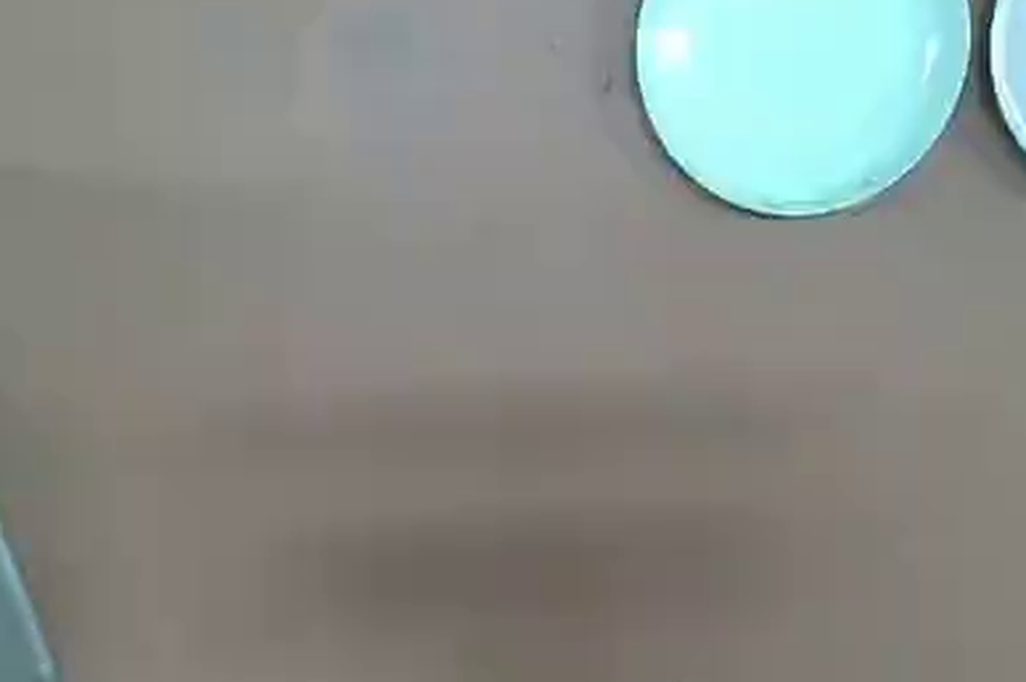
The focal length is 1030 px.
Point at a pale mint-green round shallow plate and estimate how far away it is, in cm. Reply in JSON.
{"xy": [805, 19], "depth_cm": 57.4}
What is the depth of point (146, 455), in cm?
62.2
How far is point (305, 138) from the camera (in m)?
0.586
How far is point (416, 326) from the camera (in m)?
0.607
